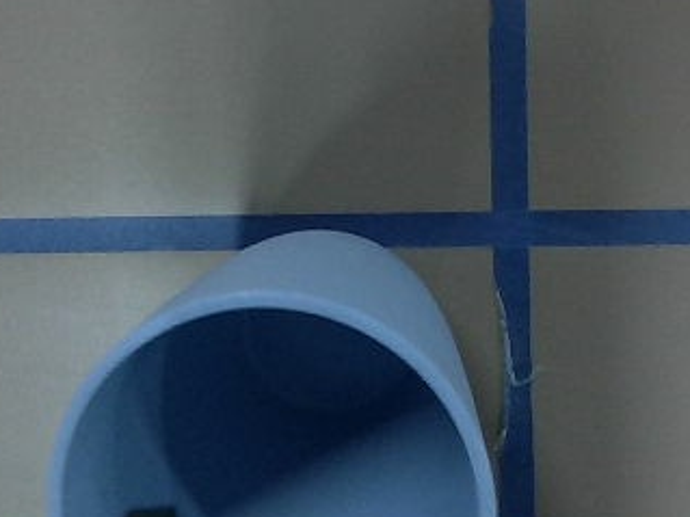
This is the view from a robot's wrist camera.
the spot at pixel (50, 117) observed depth	27 cm
depth to the spot at pixel (282, 368)	28 cm
depth reading for the spot at pixel (675, 479)	28 cm
distance between the spot at pixel (113, 55) and the spot at pixel (448, 85)	9 cm
the spot at pixel (675, 479)–the spot at pixel (50, 117) distance	20 cm
distance between the spot at pixel (109, 340) and the spot at pixel (282, 368)	5 cm
viewer distance to the spot at pixel (448, 85)	26 cm
